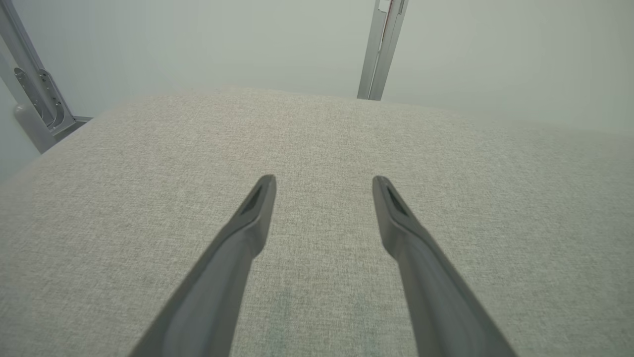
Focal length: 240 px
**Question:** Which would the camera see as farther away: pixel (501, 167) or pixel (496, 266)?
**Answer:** That's pixel (501, 167).

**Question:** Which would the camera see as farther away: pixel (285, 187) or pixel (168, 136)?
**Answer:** That's pixel (168, 136).

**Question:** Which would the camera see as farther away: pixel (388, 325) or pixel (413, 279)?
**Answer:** That's pixel (388, 325).

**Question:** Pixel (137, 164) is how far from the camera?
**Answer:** Roughly 230mm from the viewpoint.

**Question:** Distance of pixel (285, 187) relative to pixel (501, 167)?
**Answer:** About 244mm apart.

